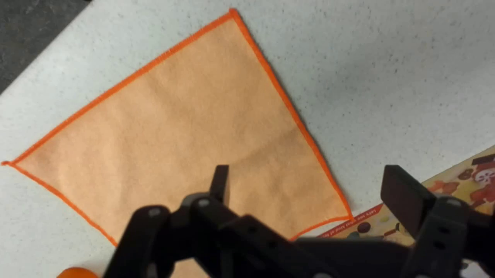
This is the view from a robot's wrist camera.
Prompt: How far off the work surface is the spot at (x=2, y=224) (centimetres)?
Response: 0.0 centimeters

